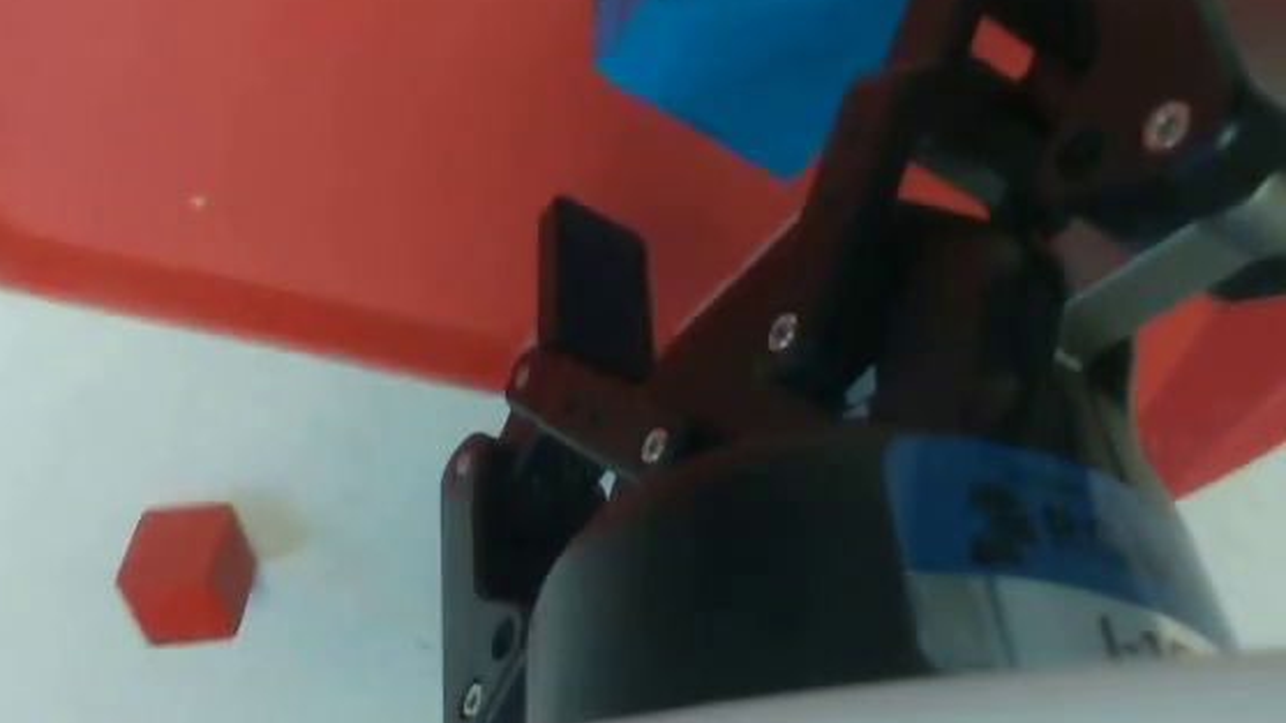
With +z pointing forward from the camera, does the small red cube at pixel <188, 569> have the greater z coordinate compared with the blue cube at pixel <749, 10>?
yes

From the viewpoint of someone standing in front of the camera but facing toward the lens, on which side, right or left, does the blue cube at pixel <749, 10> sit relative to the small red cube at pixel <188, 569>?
left

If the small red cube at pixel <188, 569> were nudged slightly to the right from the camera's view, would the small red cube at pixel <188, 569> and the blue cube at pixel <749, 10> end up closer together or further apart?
closer together

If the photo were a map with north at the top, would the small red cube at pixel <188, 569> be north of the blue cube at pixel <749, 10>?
no

